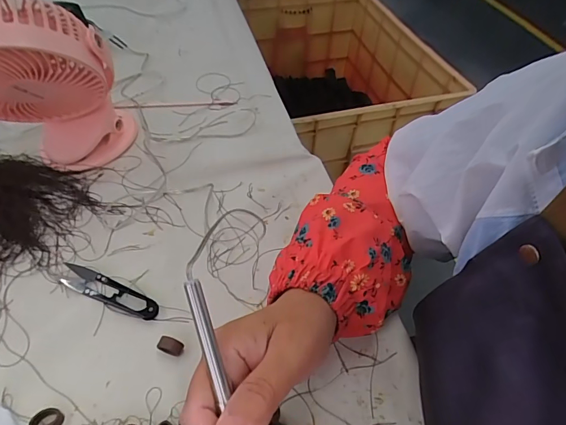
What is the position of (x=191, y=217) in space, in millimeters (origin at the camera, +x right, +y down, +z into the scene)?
(-96, 6, 420)

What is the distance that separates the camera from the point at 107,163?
1.483 feet

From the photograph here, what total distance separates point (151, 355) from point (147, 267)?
0.275ft

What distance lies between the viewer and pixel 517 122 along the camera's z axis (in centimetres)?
24.8

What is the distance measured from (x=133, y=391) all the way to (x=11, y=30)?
299 millimetres

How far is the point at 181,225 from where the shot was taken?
0.413m

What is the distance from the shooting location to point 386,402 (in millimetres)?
314

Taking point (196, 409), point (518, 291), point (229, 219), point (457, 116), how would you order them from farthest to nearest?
point (229, 219) → point (457, 116) → point (518, 291) → point (196, 409)

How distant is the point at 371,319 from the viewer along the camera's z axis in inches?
11.95

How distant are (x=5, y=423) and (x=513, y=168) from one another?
1.276 feet

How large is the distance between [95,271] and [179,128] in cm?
21.5

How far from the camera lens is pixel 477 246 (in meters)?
0.267

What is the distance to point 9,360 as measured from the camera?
0.319 meters

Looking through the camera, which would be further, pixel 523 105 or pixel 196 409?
pixel 523 105

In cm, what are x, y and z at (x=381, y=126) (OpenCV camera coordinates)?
(27.3, -24.0, 110.8)

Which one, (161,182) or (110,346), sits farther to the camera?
(161,182)

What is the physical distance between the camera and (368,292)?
0.292 m

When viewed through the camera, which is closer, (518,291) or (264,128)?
(518,291)

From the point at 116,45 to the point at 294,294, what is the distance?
0.514 m

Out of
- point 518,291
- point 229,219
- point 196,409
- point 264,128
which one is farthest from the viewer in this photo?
point 264,128

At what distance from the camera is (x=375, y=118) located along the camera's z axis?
1.075 metres

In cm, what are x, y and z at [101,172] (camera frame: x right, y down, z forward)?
(-20.1, -4.5, 44.2)

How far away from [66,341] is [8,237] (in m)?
0.133
